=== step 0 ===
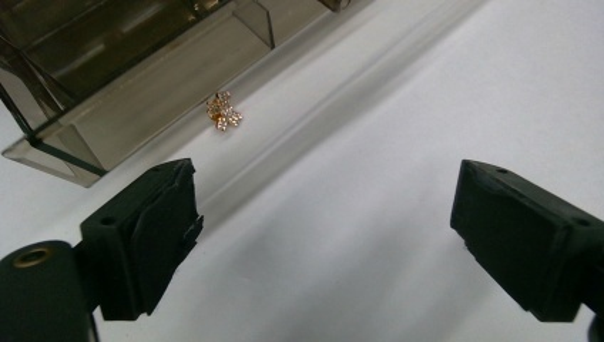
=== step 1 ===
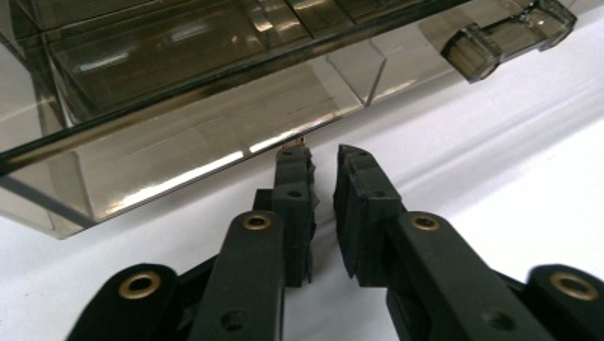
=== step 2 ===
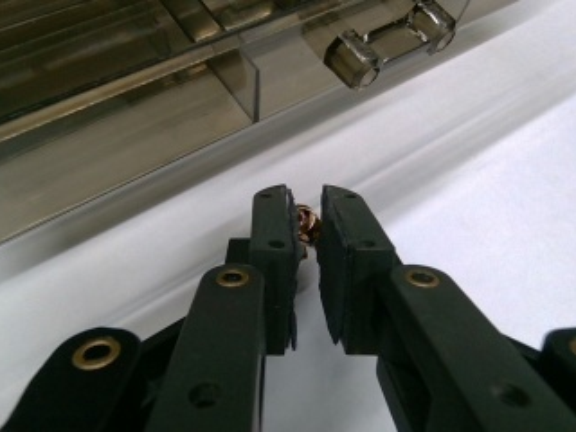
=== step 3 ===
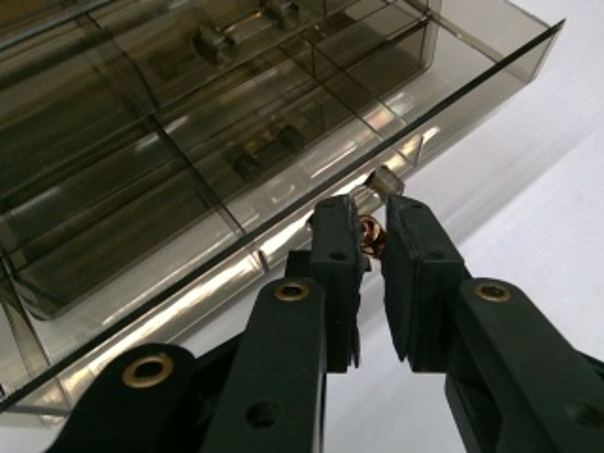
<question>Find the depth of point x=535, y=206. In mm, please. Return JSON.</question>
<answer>{"estimate_mm": 189}</answer>
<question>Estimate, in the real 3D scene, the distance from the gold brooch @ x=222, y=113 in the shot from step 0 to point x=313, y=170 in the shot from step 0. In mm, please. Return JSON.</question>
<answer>{"estimate_mm": 54}</answer>
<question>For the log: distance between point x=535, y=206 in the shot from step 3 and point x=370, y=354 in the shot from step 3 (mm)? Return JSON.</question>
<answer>{"estimate_mm": 108}</answer>
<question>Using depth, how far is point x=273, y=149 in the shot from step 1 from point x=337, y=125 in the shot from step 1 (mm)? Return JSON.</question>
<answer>{"estimate_mm": 28}</answer>
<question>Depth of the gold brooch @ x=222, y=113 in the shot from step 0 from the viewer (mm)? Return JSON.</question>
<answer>{"estimate_mm": 152}</answer>
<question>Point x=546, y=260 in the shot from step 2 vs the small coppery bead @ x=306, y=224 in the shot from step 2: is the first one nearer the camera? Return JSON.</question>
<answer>{"estimate": false}</answer>
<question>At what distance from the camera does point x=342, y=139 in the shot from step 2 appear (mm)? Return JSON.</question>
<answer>{"estimate_mm": 149}</answer>
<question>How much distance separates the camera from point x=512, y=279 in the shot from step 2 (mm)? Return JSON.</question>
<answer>{"estimate_mm": 126}</answer>
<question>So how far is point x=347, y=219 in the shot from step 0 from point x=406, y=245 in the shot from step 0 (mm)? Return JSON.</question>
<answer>{"estimate_mm": 26}</answer>
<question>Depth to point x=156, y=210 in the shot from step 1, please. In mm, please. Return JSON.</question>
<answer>{"estimate_mm": 113}</answer>
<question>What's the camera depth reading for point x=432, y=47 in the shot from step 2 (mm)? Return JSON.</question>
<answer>{"estimate_mm": 100}</answer>
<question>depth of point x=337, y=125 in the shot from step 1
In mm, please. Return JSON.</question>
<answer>{"estimate_mm": 132}</answer>
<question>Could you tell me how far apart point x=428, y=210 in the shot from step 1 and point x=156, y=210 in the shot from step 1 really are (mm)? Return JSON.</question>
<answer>{"estimate_mm": 95}</answer>
